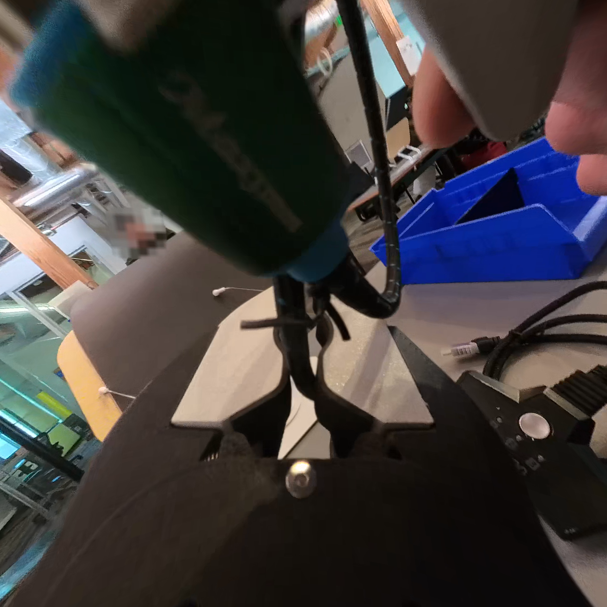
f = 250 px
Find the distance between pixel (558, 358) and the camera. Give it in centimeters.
~22.3 cm.

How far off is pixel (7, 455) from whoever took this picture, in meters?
~3.613 m.

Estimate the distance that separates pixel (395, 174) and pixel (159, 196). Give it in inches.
~101.1 in.

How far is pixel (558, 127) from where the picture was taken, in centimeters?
~7.4 cm.

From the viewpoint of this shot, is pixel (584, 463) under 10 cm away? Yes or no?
No.

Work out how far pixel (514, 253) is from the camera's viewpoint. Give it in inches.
~11.6 in.

